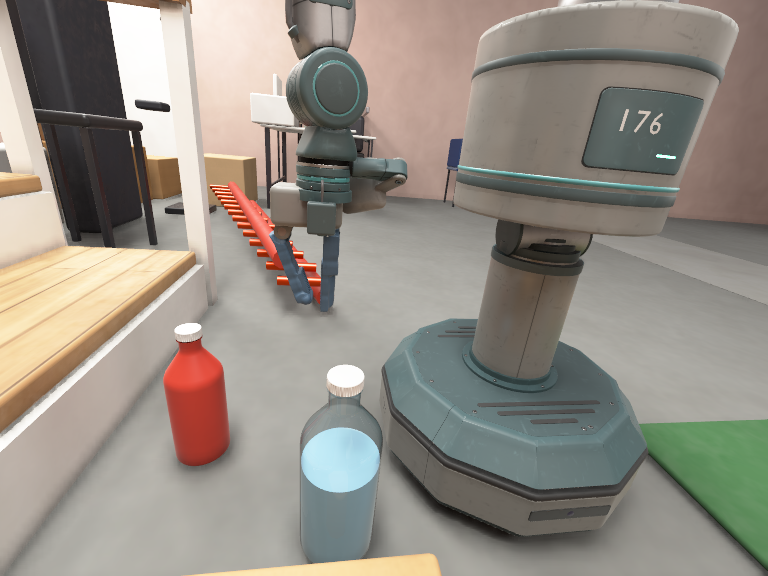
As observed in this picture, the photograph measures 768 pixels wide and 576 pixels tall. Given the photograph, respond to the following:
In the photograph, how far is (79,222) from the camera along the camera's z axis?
1971mm

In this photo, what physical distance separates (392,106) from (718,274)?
3.846 metres

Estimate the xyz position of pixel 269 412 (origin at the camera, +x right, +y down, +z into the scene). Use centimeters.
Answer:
(-27.3, 29.7, 82.5)

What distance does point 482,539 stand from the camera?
23.37 inches

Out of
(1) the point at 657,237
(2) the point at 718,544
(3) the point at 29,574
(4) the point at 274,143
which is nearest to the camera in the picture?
(3) the point at 29,574

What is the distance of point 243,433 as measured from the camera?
75.9 cm

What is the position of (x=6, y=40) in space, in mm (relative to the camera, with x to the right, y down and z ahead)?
(-1054, -691, 965)

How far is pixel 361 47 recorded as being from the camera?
4259mm

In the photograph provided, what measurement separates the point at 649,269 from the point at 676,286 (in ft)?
1.156

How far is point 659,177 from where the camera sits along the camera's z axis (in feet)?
1.489

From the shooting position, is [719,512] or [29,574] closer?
[29,574]

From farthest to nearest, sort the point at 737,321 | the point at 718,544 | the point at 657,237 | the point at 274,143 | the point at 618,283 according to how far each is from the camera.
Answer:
the point at 274,143, the point at 657,237, the point at 618,283, the point at 737,321, the point at 718,544

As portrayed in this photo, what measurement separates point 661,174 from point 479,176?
0.232m

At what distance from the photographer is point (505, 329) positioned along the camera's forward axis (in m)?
0.649

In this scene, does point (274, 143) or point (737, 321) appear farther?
point (274, 143)

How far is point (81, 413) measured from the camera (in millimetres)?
635

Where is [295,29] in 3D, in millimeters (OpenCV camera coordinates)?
(-85, -249, 332)

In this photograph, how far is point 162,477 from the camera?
2.121ft

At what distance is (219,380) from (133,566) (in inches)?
11.09

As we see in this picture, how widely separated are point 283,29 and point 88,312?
15.074 feet

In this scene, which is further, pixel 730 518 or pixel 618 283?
pixel 618 283

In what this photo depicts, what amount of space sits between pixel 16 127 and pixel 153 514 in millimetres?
1187

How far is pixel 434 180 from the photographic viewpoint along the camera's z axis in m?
4.989
